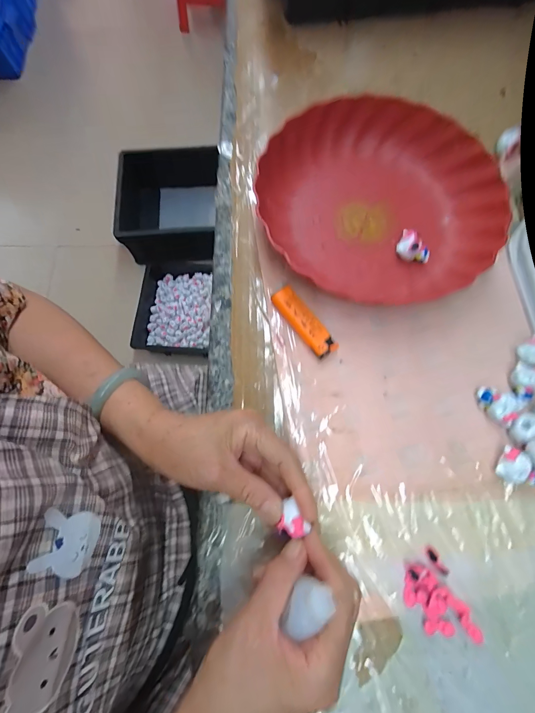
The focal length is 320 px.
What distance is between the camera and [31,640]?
15.1 cm

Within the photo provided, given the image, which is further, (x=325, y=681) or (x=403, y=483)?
(x=403, y=483)

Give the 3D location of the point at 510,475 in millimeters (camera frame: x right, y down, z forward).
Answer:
(205, 101, 266)

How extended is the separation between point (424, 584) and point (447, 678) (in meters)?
0.063

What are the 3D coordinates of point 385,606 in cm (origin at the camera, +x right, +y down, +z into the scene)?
(9.2, 19.6, 24.8)

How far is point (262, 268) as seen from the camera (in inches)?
13.15

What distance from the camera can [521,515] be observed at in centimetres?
26.7

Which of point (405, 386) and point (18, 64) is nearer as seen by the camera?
point (405, 386)

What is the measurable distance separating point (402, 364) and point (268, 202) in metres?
0.213

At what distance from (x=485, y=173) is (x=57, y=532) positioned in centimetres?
48.2

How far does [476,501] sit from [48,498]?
1.039ft

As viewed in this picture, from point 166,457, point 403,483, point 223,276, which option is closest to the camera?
point 166,457

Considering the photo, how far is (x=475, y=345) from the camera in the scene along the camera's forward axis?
306 millimetres

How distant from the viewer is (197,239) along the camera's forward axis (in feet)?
3.603

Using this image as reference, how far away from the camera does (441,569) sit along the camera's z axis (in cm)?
24.9

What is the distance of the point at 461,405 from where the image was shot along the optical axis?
0.294m

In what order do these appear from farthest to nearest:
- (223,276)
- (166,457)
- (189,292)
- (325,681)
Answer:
1. (189,292)
2. (223,276)
3. (166,457)
4. (325,681)

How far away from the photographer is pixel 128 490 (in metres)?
0.232

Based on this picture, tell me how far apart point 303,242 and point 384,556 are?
0.305m

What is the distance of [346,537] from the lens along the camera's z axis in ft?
0.846

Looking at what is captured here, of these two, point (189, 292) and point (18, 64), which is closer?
point (189, 292)

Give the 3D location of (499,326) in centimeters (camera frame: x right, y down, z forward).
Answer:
(22.5, -2.9, 30.6)

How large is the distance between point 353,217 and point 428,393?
20.6 cm
